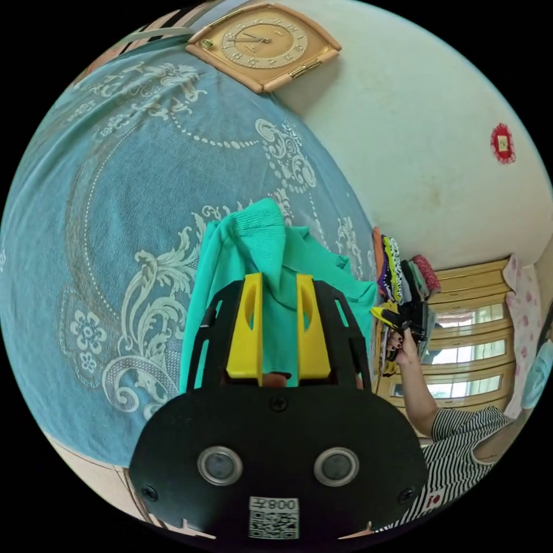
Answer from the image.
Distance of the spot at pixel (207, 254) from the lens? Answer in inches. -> About 10.4 in.
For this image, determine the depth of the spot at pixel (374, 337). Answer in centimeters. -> About 122.3 cm.
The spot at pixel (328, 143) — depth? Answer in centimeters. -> About 95.4 cm.
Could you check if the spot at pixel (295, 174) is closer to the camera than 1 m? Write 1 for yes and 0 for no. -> 1
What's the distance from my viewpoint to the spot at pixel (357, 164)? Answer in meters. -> About 1.074 m.
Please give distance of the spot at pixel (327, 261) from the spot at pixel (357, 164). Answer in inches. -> About 43.6 in.
